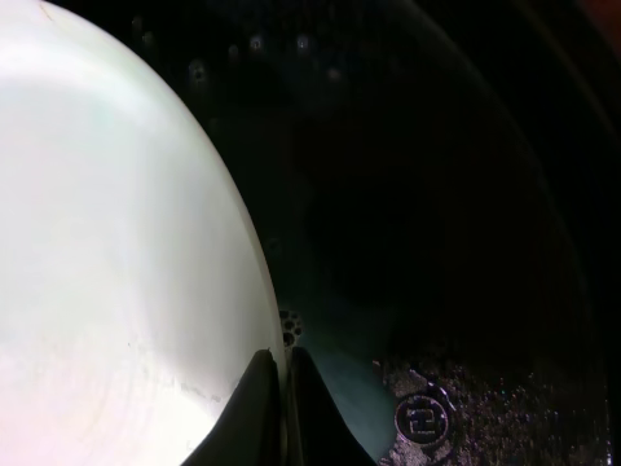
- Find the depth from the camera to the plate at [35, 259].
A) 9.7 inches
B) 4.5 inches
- B)
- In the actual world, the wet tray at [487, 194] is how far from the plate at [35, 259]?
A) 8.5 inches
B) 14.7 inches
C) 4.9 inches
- C)
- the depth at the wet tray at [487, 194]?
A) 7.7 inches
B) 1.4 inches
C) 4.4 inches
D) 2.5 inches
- C)
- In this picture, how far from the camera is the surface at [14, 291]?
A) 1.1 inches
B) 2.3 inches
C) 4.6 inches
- C)
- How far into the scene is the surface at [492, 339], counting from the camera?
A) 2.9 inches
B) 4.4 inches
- B)
